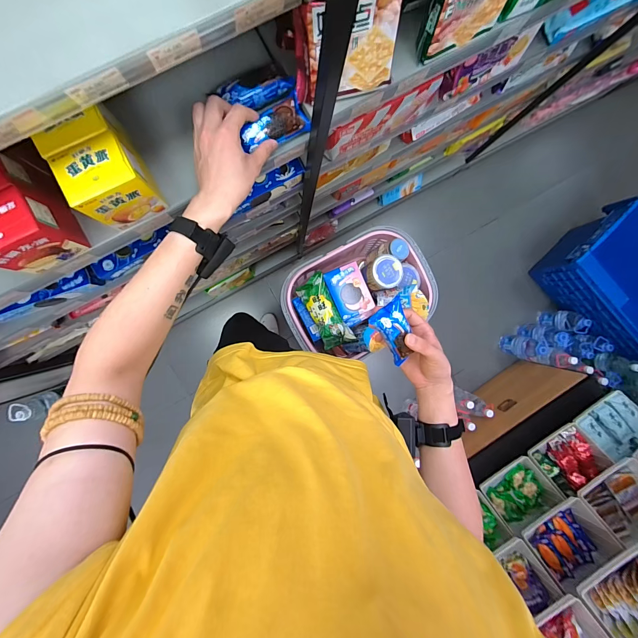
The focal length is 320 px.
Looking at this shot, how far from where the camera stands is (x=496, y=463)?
4.397ft

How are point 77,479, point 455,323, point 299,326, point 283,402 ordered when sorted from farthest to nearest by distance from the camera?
point 455,323 > point 299,326 > point 283,402 > point 77,479

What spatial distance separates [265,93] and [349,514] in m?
0.55

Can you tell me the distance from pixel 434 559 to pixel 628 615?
1.13 metres

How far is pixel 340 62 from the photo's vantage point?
327 millimetres

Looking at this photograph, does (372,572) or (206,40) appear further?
(206,40)

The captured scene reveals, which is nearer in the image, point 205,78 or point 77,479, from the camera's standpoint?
point 77,479

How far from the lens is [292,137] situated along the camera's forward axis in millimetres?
495

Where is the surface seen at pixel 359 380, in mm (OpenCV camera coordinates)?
(72, 110, 571)

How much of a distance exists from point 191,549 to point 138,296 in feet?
0.91

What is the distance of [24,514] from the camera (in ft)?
0.82

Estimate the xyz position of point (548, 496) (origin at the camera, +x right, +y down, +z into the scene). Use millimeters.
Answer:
(895, 692, 1242)

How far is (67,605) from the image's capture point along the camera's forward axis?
0.616 feet

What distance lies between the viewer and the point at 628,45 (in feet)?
3.45

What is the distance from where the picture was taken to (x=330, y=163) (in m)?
0.66

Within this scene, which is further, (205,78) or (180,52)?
(205,78)

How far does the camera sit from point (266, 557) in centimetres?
22.4

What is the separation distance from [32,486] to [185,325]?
4.544 feet

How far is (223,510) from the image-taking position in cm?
25.9

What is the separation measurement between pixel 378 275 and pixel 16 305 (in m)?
0.76

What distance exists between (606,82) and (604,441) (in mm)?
1566

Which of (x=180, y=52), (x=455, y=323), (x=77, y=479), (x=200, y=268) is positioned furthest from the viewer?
(x=455, y=323)

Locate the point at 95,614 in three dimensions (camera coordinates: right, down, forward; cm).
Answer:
(-13.1, 17.4, 18.7)
